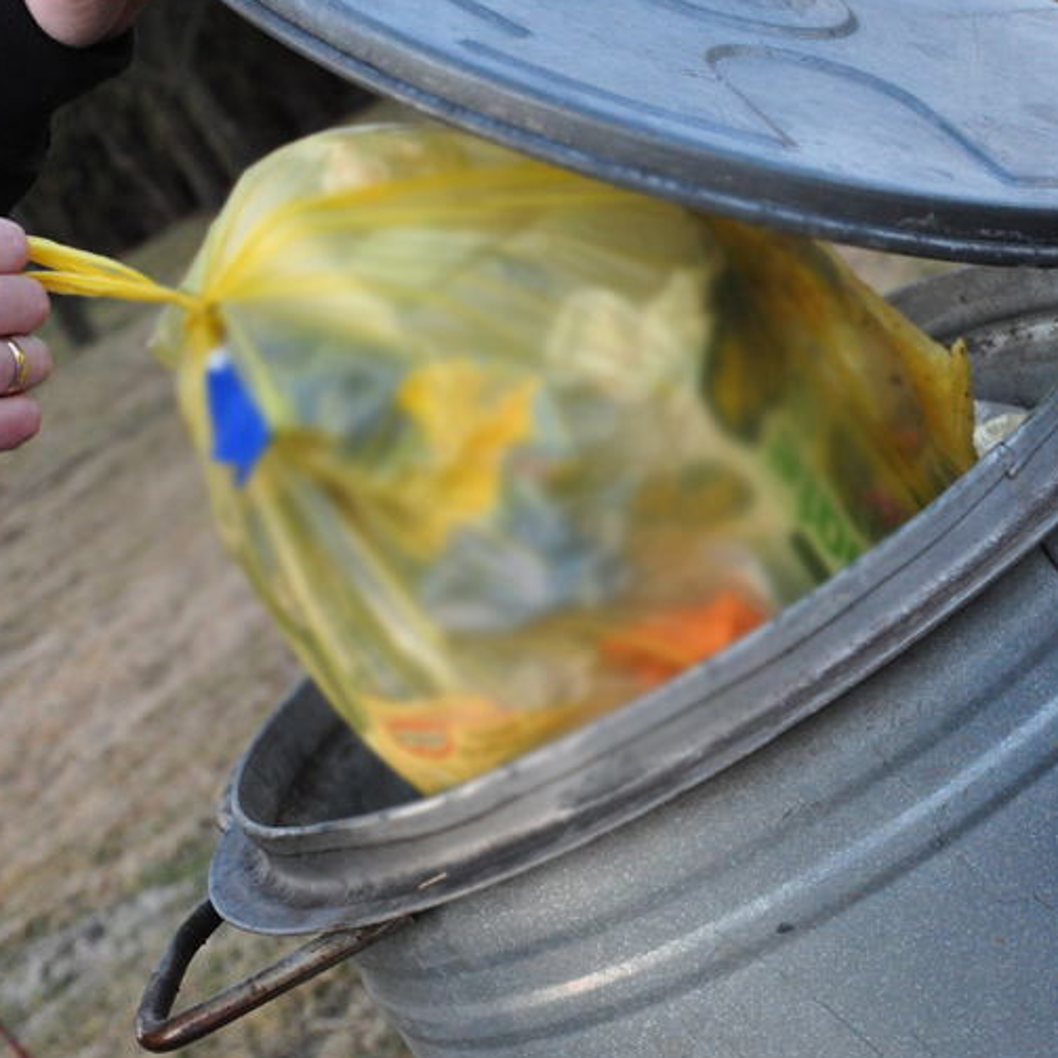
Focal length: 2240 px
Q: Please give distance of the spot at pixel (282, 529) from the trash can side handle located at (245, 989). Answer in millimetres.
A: Approx. 191 millimetres.
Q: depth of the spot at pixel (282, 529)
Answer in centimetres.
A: Approx. 71.5 centimetres.
